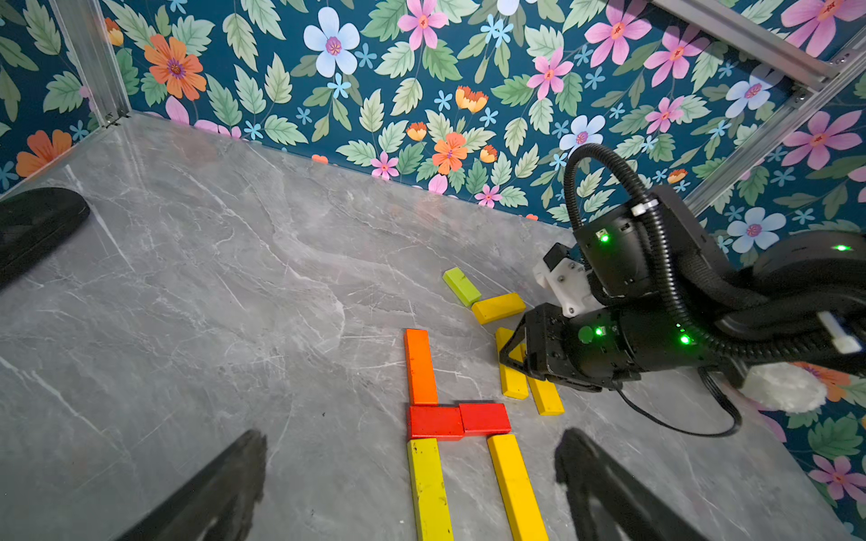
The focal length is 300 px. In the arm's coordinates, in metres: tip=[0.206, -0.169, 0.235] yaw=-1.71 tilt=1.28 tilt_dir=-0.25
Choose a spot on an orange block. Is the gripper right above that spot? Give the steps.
Orange block: pixel (419, 361)
Where the gripper would land: (326, 539)
Offset right in the image ≈ 0.074 m
Offset up in the image ≈ 0.155 m
Image right, in the arm's axes = (cos(yaw), sin(yaw)) = (cos(-1.71), sin(-1.71)) = (-0.139, -0.990)
Image up, in the arm's axes = (-sin(yaw), cos(yaw)) = (0.990, -0.139)
Move = offset right × image right + offset up × image up = 0.074 × (-0.139, -0.990) + 0.155 × (0.990, -0.139) = (0.143, -0.095) m
New position = tip + move = (0.206, -0.169) + (0.143, -0.095) = (0.349, -0.264) m
Length of the move = √(0.143² + (-0.095)²) = 0.172 m
Lined up (within 0.02 m)? 0.172 ≥ 0.02, so no
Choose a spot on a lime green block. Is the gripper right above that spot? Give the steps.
Lime green block: pixel (455, 278)
Where the gripper would land: (326, 539)
Offset right in the image ≈ 0.132 m
Offset up in the image ≈ 0.298 m
Image right, in the arm's axes = (cos(yaw), sin(yaw)) = (cos(-1.71), sin(-1.71)) = (-0.139, -0.990)
Image up, in the arm's axes = (-sin(yaw), cos(yaw)) = (0.990, -0.139)
Move = offset right × image right + offset up × image up = 0.132 × (-0.139, -0.990) + 0.298 × (0.990, -0.139) = (0.277, -0.172) m
New position = tip + move = (0.206, -0.169) + (0.277, -0.172) = (0.483, -0.341) m
Length of the move = √(0.277² + (-0.172)²) = 0.326 m
Lined up (within 0.02 m)? 0.326 ≥ 0.02, so no
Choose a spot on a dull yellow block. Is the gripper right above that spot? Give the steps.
Dull yellow block: pixel (500, 307)
Where the gripper would land: (326, 539)
Offset right in the image ≈ 0.205 m
Offset up in the image ≈ 0.262 m
Image right, in the arm's axes = (cos(yaw), sin(yaw)) = (cos(-1.71), sin(-1.71)) = (-0.139, -0.990)
Image up, in the arm's axes = (-sin(yaw), cos(yaw)) = (0.990, -0.139)
Move = offset right × image right + offset up × image up = 0.205 × (-0.139, -0.990) + 0.262 × (0.990, -0.139) = (0.231, -0.239) m
New position = tip + move = (0.206, -0.169) + (0.231, -0.239) = (0.437, -0.408) m
Length of the move = √(0.231² + (-0.239)²) = 0.332 m
Lined up (within 0.02 m)? 0.332 ≥ 0.02, so no
